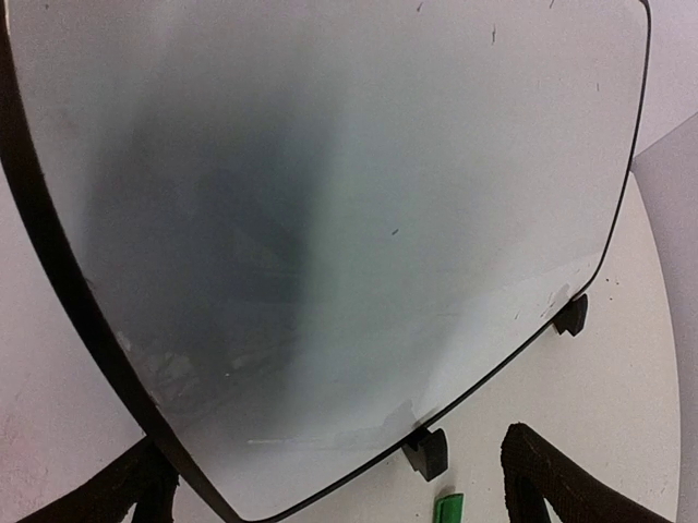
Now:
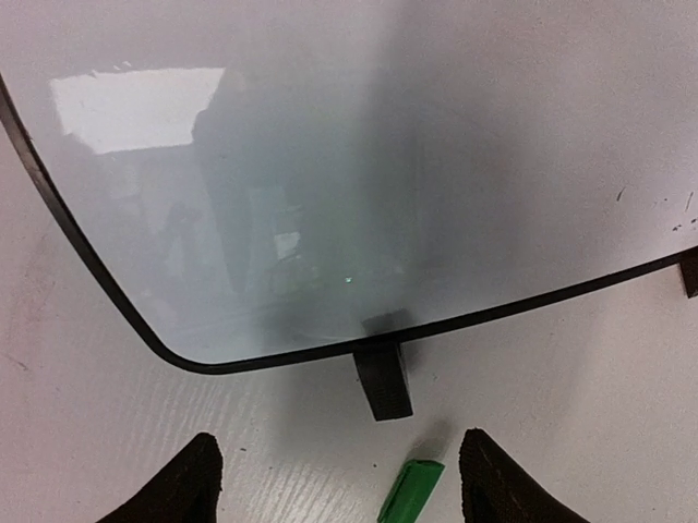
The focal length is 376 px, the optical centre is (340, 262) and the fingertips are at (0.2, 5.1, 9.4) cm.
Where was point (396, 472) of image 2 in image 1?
[432, 513]
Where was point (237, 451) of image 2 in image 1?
out of view
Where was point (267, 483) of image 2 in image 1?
out of view
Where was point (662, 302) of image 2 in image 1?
[547, 346]
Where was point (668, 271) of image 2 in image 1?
[548, 330]
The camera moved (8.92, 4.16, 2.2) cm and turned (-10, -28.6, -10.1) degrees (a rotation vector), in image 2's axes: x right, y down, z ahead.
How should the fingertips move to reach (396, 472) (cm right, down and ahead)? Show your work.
Same point in image 1: (432, 513)
Lens distortion: large, but it has little effect on this depth
Corrected for the turn = (432, 513) rotated by (10, 28.6, 10.1) degrees = (600, 505)
Disparity in x = 600 - 396 = 204 px
Pixels from centre = 600 - 340 = 260 px
Depth = (focal length · move right - pixels from centre · move ahead) / disparity = (376 · 8.92 - 260 · 2.2) / 204 = (3353.92 - 572) / 204 = 2781.92 / 204 = 13.6 cm
Right of the camera ≈ 2.3 cm
Down from the camera ≈ 8.6 cm
From the fingertips = (right, down, depth) - fingertips = (2.3, 8.6, 13.6) - (0.2, 5.1, 9.4) = (2.1, 3.5, 4.2) cm
Is that point where the fingertips would close? no
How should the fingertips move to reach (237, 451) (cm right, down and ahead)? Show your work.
Same point in image 1: out of view, so can't triangulate
Depth by eye ≈ 14.3 cm
Right of the camera ≈ -4.4 cm
Down from the camera ≈ 8.1 cm
From the fingertips = (right, down, depth) - fingertips = (-4.4, 8.1, 14.3) - (0.2, 5.1, 9.4) = (-4.6, 3.0, 4.9) cm
Is that point where the fingertips would close? no
